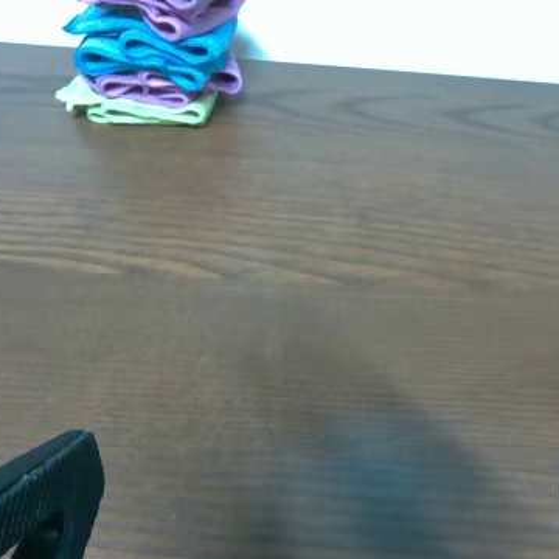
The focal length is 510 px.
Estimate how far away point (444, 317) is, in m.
0.310
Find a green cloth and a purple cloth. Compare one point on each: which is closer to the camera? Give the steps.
Green cloth: at (109, 111), depth: about 43.2 cm
Purple cloth: at (177, 24), depth: about 37.7 cm
Depths: 37.7 < 43.2
Closer: purple cloth
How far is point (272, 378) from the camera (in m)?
0.268
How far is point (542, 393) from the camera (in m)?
0.275
